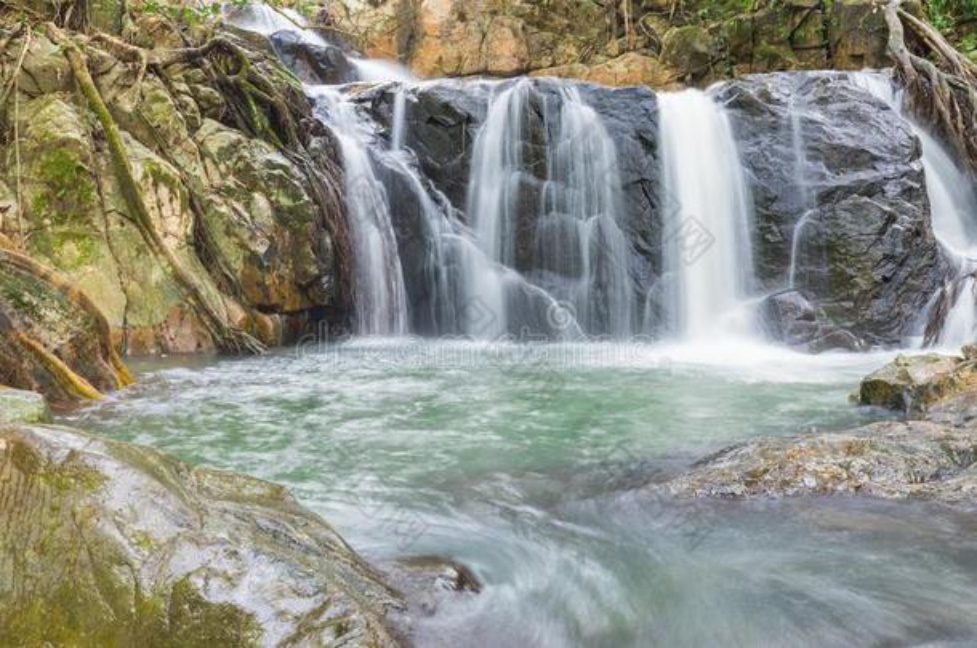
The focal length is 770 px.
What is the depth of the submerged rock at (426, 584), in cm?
285.9
